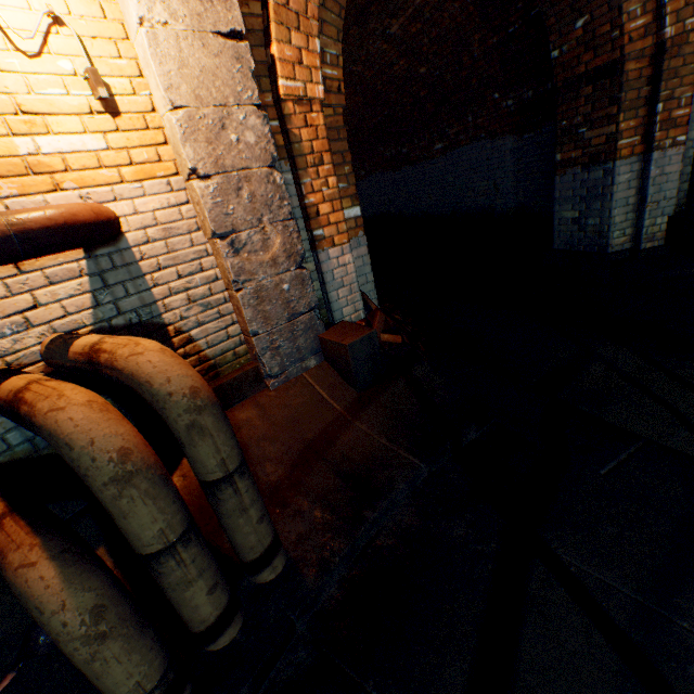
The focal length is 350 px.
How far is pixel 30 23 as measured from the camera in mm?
1773

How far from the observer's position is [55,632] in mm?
1116

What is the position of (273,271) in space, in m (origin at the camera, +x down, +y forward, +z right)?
(-0.59, 2.72, -0.57)

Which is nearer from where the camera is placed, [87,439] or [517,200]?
[87,439]

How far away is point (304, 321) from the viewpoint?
2.98 metres

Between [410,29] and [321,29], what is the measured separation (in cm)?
510

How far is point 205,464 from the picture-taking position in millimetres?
1456

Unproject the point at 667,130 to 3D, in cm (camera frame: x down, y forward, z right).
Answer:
(-240, 386, 356)

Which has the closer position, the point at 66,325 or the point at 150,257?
the point at 66,325

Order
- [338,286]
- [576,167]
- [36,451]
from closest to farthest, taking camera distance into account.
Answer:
[36,451] → [338,286] → [576,167]

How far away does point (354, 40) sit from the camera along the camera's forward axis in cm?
715

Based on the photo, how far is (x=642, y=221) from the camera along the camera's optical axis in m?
4.26

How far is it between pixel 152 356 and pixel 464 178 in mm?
8002

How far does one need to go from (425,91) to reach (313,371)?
297 inches

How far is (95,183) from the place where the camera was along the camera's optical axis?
205 centimetres

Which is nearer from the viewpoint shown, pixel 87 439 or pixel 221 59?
pixel 87 439

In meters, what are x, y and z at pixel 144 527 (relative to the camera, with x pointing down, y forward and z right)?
(0.64, 1.24, -0.72)

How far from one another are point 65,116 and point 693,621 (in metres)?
3.79

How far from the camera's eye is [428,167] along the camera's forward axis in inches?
343

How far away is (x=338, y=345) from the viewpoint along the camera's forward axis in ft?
9.49

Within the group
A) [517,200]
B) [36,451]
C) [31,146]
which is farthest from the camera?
[517,200]

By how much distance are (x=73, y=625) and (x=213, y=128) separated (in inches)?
102

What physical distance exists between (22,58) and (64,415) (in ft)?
6.31
